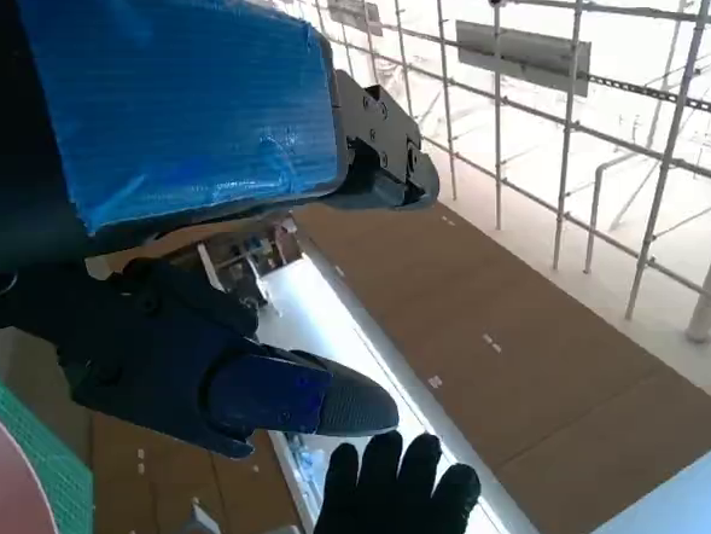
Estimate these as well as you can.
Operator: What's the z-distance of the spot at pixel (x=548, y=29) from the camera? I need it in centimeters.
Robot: ~274 centimeters
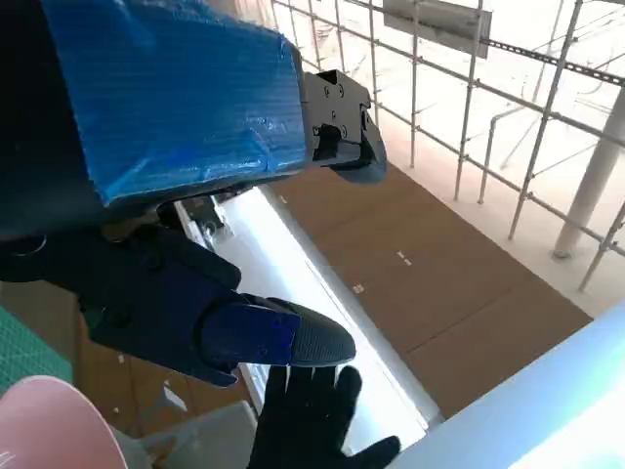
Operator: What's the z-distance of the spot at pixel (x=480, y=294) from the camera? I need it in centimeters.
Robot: ~202 centimeters
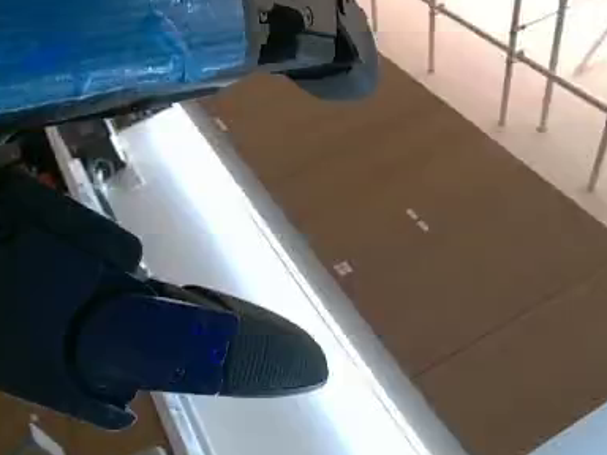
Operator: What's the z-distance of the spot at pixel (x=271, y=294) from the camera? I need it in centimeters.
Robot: ~252 centimeters
